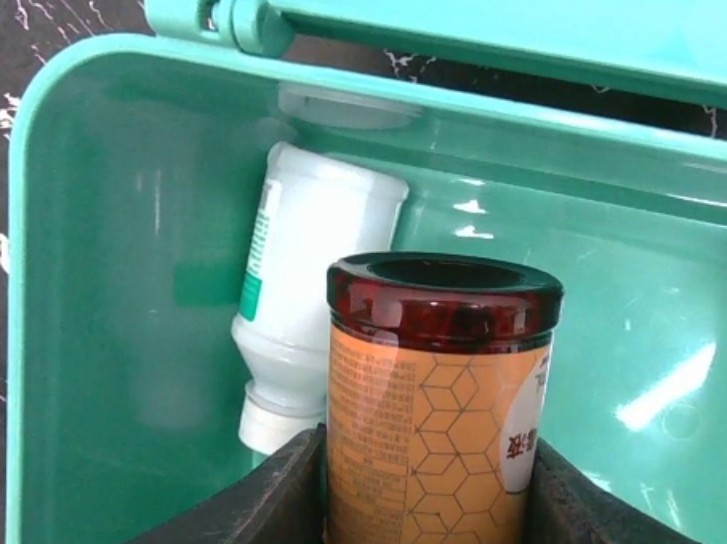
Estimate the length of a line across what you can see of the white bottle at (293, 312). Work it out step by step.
Real size ≈ 9.8 cm
Opposite edges: (251, 448), (342, 161)
Apparent size = √((342 - 251)² + (448 - 161)²) = 301 px
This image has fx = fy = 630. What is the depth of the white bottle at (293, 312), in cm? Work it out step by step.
Distance = focal length · real size / apparent size = 630 · 9.8 / 301 = 20.5 cm
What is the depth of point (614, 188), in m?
0.209
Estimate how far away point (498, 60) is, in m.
0.110
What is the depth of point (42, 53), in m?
0.229
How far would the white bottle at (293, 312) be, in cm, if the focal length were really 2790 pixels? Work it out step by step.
Distance = focal length · real size / apparent size = 2790 · 9.8 / 301 = 90.8 cm
